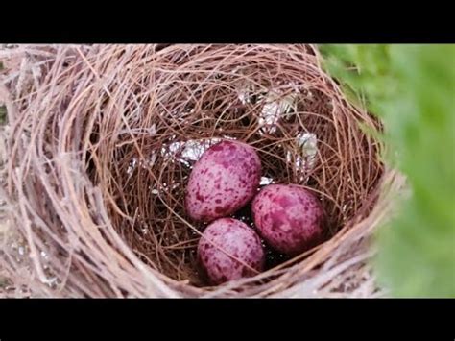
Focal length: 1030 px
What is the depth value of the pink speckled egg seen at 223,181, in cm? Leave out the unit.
23.2
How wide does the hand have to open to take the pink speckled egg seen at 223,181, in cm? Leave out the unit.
1.5
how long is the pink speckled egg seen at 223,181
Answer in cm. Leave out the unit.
2.1
